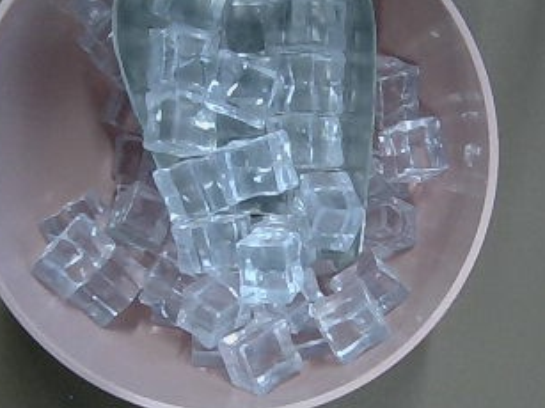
How far does the spot at (x=2, y=32) lie from the point of view of this shot? 31cm
How far does the spot at (x=208, y=20) lie from the point of view of this shot? 32cm
How far does the spot at (x=418, y=321) lie from the point of view of this shot? 31cm
How far does the spot at (x=487, y=48) lie from the point of view of this shot? 40cm
How far does the spot at (x=304, y=59) lie from the point of view of this shot? 32cm
How far does the spot at (x=164, y=31) lie from the point of view of this shot? 32cm
